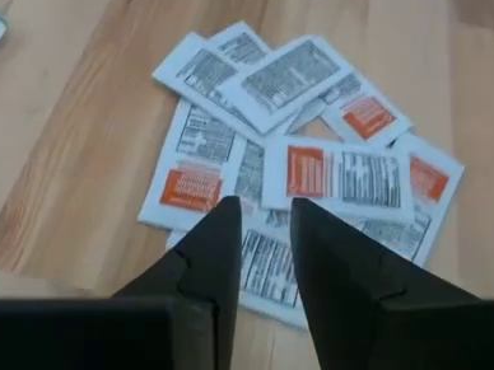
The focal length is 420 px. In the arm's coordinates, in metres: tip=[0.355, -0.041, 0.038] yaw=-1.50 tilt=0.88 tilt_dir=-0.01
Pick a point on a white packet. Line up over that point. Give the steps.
White packet: at (352, 177)
Going straight down, the gripper lands at: (240, 261)
Offset right in the image ≈ 0.046 m
Offset up in the image ≈ 0.034 m
Image right, in the arm's axes = (cos(yaw), sin(yaw)) = (cos(-1.50), sin(-1.50)) = (0.071, -0.997)
Image up, in the arm's axes = (-sin(yaw), cos(yaw)) = (0.997, 0.071)
Move = offset right · image right + offset up · image up = 0.046 · (0.071, -0.997) + 0.034 · (0.997, 0.071) = (0.037, -0.043) m
Goal = tip + move = (0.355, -0.041) + (0.037, -0.043) = (0.392, -0.084) m
Length of the move = √(0.037² + (-0.043)²) = 0.057 m
Already lined up (within 0.02 m)? 0.057 ≥ 0.02, so no
